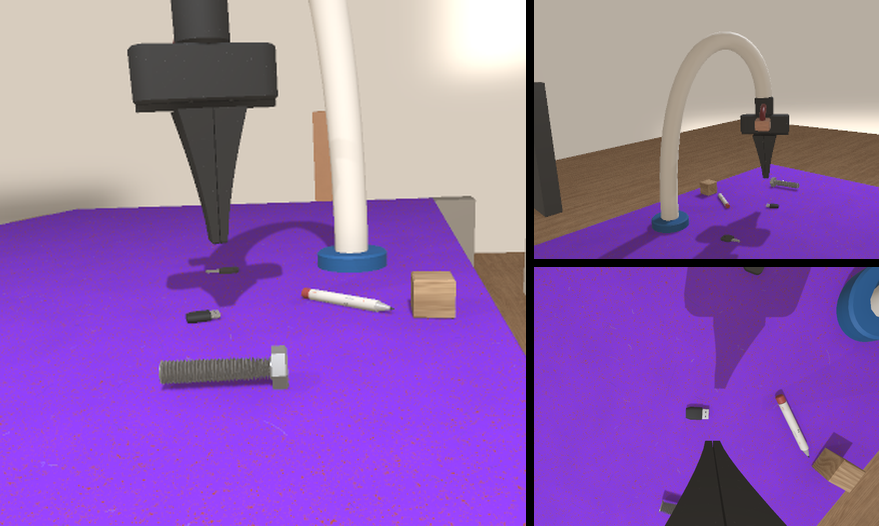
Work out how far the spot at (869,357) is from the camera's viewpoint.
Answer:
0.216 m
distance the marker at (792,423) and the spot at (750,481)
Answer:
0.109 m
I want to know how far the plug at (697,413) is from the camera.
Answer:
0.214 m
